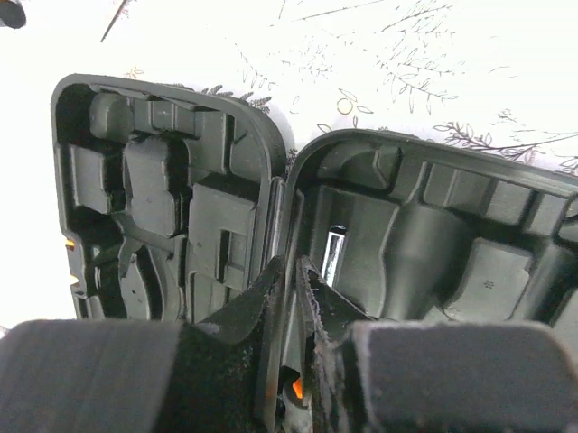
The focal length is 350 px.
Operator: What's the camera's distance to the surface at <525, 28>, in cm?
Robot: 12.5
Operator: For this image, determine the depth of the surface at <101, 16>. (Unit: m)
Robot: 0.199
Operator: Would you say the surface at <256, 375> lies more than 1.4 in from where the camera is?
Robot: Yes.
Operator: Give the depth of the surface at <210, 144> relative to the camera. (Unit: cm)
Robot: 18.8
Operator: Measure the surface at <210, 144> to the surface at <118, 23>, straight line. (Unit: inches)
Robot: 3.5
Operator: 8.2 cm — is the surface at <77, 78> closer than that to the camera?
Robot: No.
